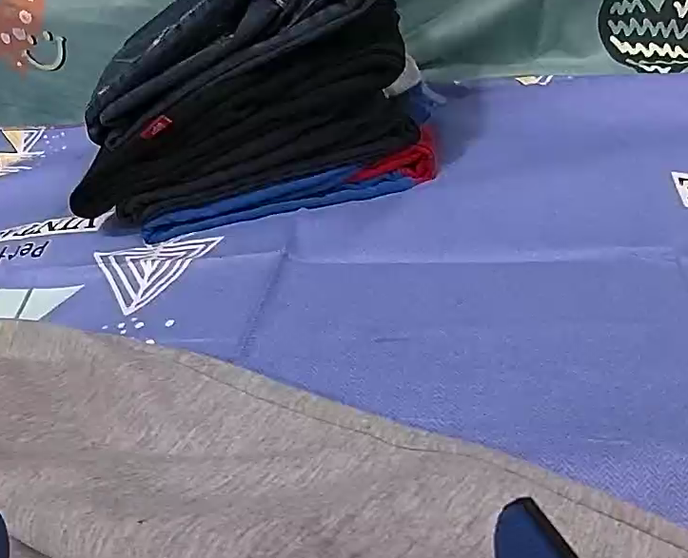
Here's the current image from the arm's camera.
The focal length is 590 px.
Operator: is the point at (485, 282) nearer to camera compared to the point at (396, 537)
(yes/no)
Robot: No.
Operator: Find the distance between the point at (396, 537) and the point at (612, 76).
Robot: They're about 491 mm apart.
Operator: What's the z-distance of the point at (596, 299) from the camera?
Robot: 299 mm, roughly.
Operator: Estimate the distance from the camera to the point at (612, 76).
Robot: Somewhere near 494 mm.
Operator: depth from camera for the point at (41, 556)
Robot: Roughly 169 mm.
Operator: the depth at the point at (679, 351)?
Robot: It's about 256 mm away.
Operator: Depth to the point at (68, 170), please.
Robot: Roughly 572 mm from the viewpoint.
